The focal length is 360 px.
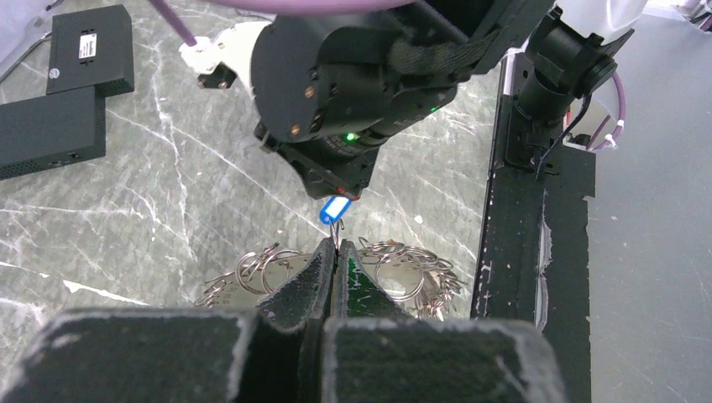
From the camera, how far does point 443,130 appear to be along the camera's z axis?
1.574 ft

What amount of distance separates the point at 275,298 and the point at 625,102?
59.4cm

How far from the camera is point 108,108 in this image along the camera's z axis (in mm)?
491

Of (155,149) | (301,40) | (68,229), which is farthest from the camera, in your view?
(155,149)

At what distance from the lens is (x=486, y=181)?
1.471ft

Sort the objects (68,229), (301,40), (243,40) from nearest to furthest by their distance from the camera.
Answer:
(301,40) < (243,40) < (68,229)

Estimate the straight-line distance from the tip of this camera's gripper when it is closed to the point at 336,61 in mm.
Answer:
80

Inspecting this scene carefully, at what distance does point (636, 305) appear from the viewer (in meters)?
0.381

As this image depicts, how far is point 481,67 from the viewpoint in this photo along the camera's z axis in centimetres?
19.7

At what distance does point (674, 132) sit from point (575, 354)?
344mm

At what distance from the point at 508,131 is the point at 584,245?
0.543ft

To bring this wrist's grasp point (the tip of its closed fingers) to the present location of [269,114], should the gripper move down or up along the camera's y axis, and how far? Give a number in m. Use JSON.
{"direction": "up", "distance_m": 0.063}

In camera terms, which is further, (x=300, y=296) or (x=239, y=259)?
(x=239, y=259)

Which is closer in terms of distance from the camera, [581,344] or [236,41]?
[236,41]

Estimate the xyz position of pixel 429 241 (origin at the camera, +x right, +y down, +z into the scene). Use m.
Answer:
(0.085, 0.043, 0.413)

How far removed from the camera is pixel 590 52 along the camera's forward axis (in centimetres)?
35.0

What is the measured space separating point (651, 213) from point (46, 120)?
750 millimetres

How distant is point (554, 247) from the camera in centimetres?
40.7

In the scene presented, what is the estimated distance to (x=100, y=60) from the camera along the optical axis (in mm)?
497

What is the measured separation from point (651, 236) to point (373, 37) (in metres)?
0.435

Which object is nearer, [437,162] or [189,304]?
[189,304]

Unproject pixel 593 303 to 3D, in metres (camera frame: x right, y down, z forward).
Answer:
(0.253, 0.106, 0.381)

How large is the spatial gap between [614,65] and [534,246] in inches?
8.09

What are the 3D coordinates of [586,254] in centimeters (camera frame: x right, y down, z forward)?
(26.0, 5.7, 40.3)

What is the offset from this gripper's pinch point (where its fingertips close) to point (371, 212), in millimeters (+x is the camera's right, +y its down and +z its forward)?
(25, -7, 279)

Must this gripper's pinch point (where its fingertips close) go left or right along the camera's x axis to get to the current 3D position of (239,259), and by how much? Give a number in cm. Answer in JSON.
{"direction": "left", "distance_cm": 12.2}

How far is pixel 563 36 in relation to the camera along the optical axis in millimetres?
363
